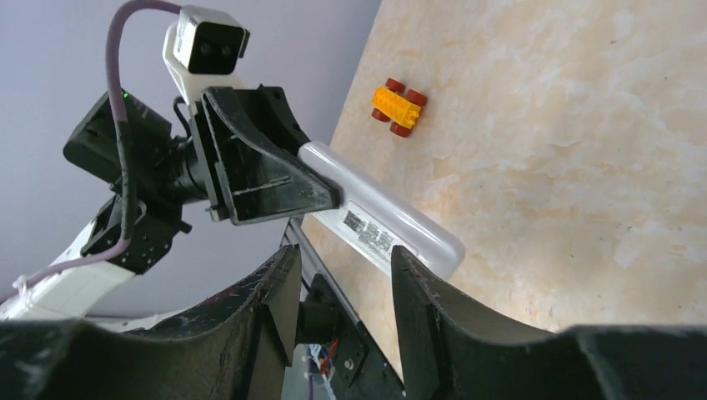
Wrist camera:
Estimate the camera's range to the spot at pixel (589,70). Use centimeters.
30.5 centimeters
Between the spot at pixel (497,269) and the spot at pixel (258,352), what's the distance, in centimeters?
31.7 centimeters
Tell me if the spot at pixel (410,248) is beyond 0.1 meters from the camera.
yes
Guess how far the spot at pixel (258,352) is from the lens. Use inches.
2.8 inches
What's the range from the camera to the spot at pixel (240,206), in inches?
10.1 inches
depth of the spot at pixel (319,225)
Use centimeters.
68.7 centimeters
